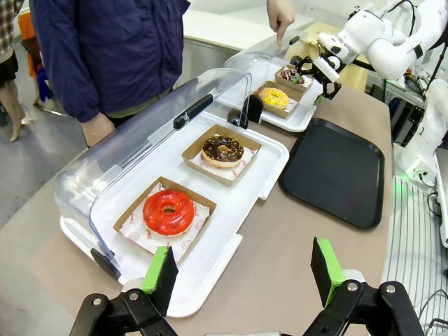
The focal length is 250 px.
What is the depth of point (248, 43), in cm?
118.5
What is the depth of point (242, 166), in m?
0.559
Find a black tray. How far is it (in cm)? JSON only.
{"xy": [333, 171], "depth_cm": 60.0}
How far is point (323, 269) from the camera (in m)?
0.111
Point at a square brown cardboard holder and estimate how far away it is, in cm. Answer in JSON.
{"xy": [190, 153], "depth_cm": 55.9}
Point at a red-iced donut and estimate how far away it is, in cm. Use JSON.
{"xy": [169, 210], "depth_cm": 44.3}
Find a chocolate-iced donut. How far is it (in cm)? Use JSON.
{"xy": [221, 150], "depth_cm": 55.9}
